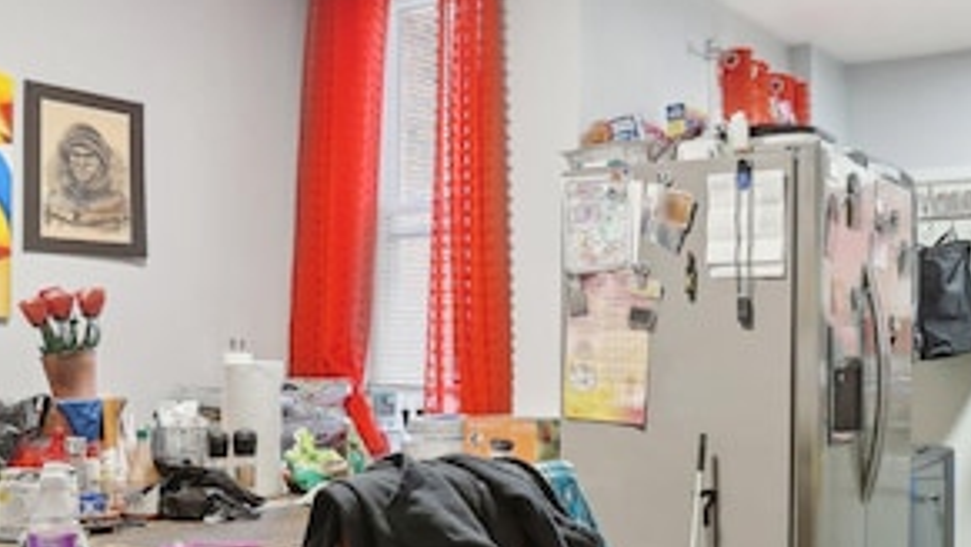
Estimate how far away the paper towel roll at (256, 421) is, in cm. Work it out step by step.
Opposite edges: (252, 355), (253, 491)
Real size ~ 27.5 cm
Size in pixels = sqrt((253 - 252)**2 + (491 - 355)**2) = 136 px
Focal length ~ 1050 px
Depth = focal length * real size / size in pixels = 1050 * 27.5 / 136 = 212.3 cm
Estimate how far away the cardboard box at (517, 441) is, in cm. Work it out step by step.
Opposite edges: (462, 433), (561, 442)
Real size ~ 31.7 cm
Size in pixels = sqrt((561 - 462)**2 + (442 - 433)**2) = 99 px
Depth = focal length * real size / size in pixels = 1050 * 31.7 / 99 = 336.2 cm
